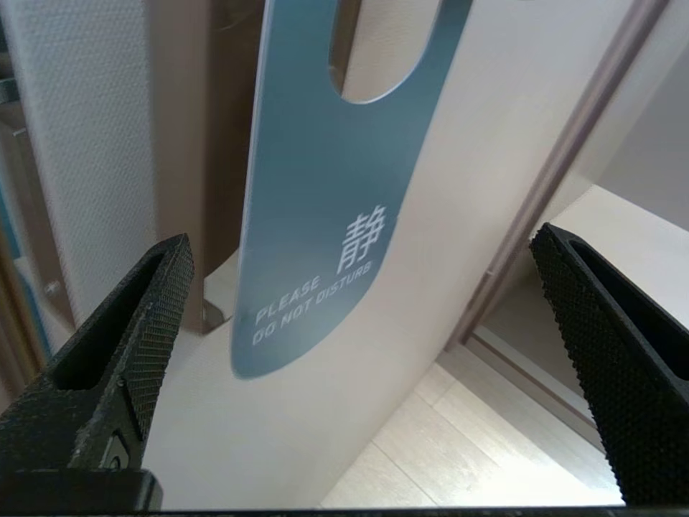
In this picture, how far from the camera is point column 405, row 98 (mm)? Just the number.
152
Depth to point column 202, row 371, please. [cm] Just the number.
26.2
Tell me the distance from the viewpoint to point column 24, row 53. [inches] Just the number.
4.2
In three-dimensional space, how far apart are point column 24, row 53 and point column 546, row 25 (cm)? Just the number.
43.0
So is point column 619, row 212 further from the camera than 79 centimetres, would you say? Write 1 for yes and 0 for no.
1
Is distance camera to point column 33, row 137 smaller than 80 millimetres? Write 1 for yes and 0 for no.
0
